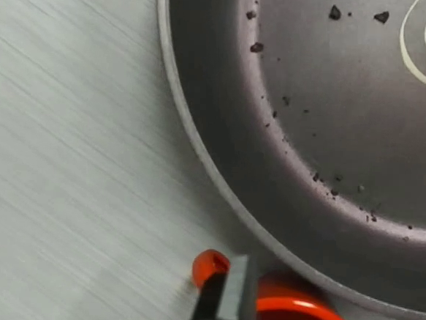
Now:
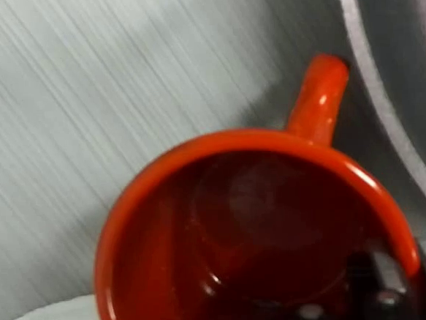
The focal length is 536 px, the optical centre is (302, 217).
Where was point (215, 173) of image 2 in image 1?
hidden
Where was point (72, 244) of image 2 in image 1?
out of view
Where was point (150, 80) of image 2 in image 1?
[148, 267]
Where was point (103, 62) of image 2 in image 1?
[116, 266]
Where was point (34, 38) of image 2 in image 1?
[72, 267]
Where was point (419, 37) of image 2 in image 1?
[303, 180]
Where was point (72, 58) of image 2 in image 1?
[97, 270]
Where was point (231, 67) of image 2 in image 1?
[194, 240]
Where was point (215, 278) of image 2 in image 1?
out of view
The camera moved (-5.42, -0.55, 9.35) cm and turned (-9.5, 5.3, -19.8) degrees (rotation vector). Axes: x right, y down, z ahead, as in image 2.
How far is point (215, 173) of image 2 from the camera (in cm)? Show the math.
Match in image 1: hidden, so can't triangulate
Depth by eye ≈ 18.5 cm
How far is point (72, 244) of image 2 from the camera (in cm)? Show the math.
Match in image 1: out of view, so can't triangulate
Depth by eye ≈ 21.9 cm
